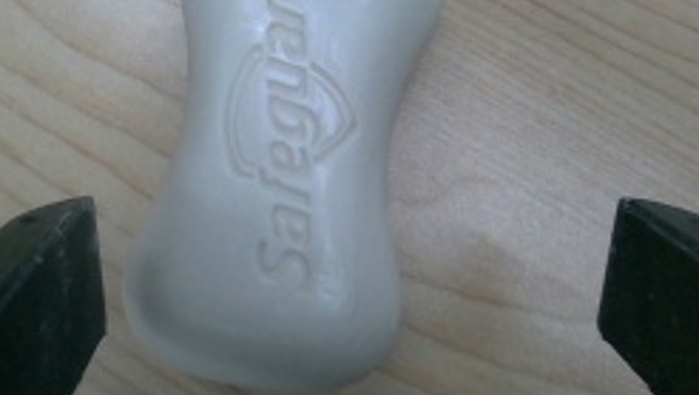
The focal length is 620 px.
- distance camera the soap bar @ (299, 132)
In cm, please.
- The depth is 10.4 centimeters.
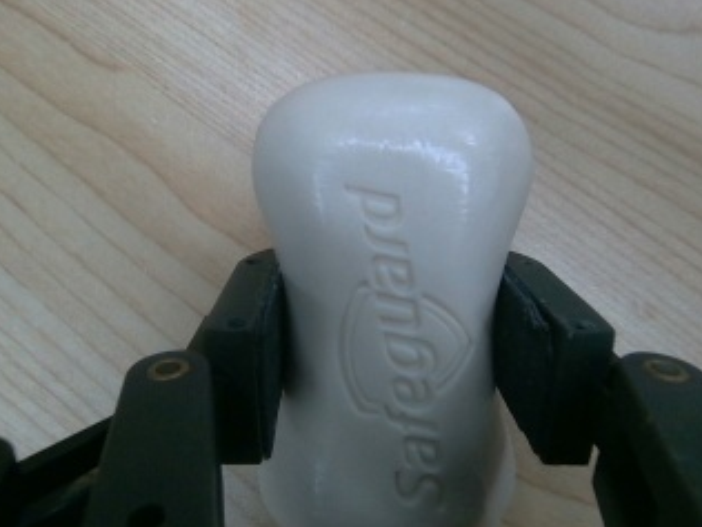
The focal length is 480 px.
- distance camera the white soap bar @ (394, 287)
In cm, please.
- The depth is 8.0 centimeters.
